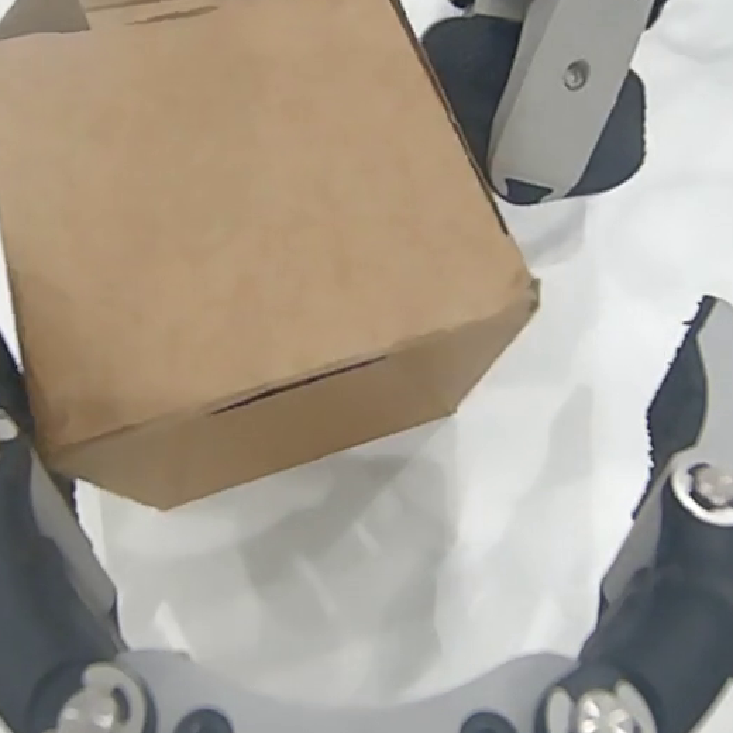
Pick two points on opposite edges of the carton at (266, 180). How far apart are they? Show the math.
True span ≈ 7.6 cm
Edges: (5, 268), (452, 118)
Apparent span = √((452 − 5)² + (268 − 118)²) = 471 px
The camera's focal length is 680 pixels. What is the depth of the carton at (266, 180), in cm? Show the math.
Distance from the camera = focal length × true span / apparent span = 680 × 7.6 / 471 = 11.0 cm
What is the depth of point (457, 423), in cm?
18.3
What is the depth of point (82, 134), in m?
0.118
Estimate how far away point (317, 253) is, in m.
0.107
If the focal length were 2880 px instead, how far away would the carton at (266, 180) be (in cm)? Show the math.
Distance from the camera = focal length × true span / apparent span = 2880 × 7.6 / 471 = 46.5 cm
